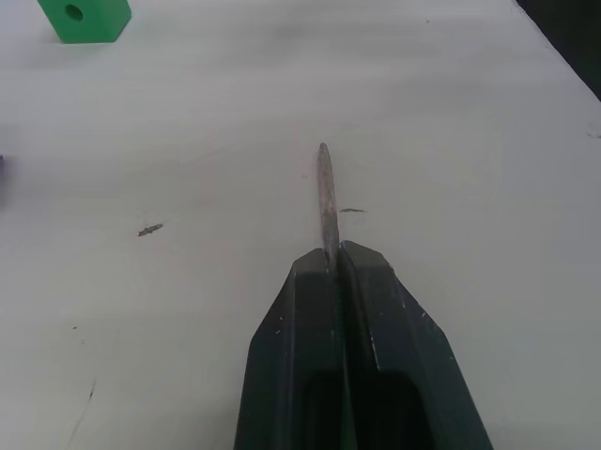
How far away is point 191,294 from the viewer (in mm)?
100

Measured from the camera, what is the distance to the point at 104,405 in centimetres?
8.4

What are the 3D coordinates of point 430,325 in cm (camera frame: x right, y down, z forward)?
(2.4, 1.8, 6.7)

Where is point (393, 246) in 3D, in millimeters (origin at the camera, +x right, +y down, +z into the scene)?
(27, 6, 106)

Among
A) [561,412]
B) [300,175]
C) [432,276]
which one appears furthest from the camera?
[300,175]

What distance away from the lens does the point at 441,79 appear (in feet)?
0.510

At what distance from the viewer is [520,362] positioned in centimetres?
8.6

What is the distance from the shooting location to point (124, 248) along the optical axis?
110 mm

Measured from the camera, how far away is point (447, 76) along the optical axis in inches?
6.15

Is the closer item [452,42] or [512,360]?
[512,360]

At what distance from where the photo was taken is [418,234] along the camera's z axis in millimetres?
108

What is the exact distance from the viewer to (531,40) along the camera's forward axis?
0.172 metres

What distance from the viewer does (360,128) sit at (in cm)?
13.7

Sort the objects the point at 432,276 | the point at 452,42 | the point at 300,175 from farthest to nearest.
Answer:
the point at 452,42 > the point at 300,175 > the point at 432,276

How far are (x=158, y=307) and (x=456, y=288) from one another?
0.260ft

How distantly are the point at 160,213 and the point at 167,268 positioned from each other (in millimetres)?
21

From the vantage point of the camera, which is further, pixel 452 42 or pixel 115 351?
pixel 452 42

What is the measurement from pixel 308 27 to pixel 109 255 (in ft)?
0.479

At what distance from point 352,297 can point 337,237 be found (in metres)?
0.035

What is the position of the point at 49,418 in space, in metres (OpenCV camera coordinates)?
(-0.057, 0.044, 0.083)

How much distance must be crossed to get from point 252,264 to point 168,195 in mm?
40
